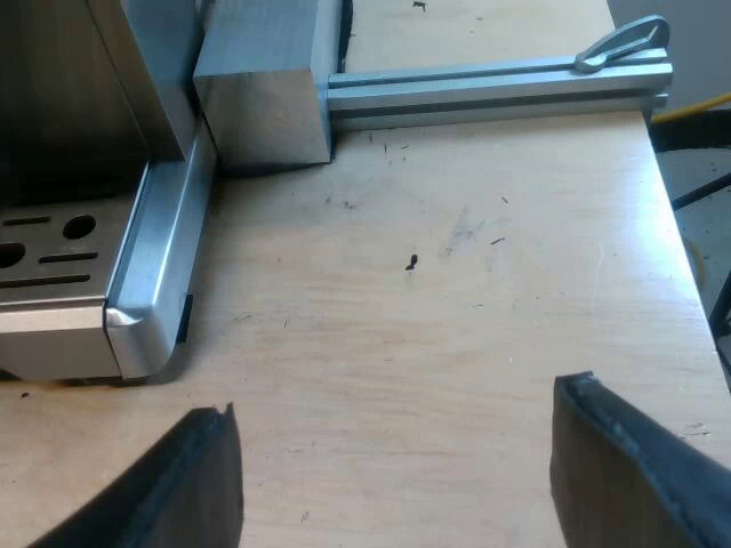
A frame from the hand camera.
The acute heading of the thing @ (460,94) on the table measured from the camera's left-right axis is 2°.
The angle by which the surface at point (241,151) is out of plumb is 1°.
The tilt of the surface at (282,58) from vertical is 88°.
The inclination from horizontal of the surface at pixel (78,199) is 1°.
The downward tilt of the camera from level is 50°.
